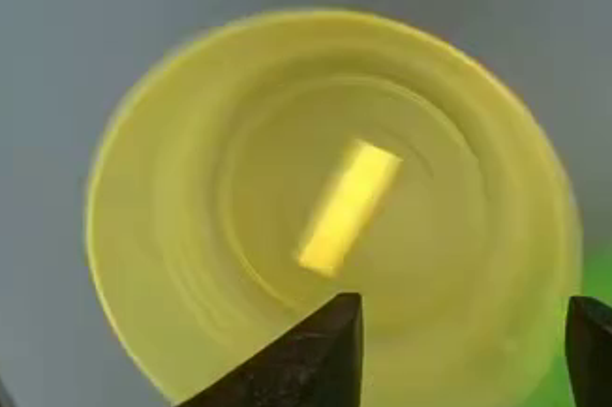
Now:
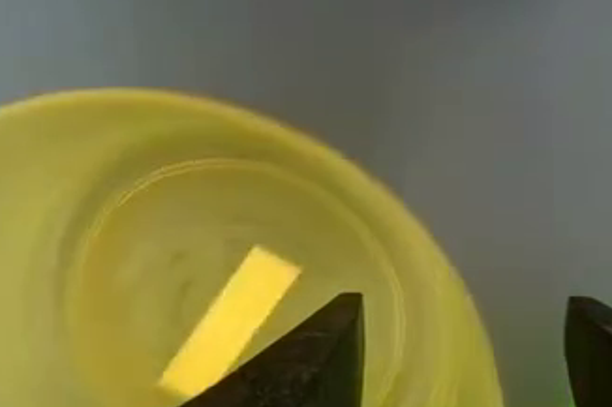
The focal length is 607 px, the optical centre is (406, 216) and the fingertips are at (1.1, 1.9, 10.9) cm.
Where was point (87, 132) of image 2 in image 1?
[240, 61]
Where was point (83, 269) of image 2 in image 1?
[231, 181]
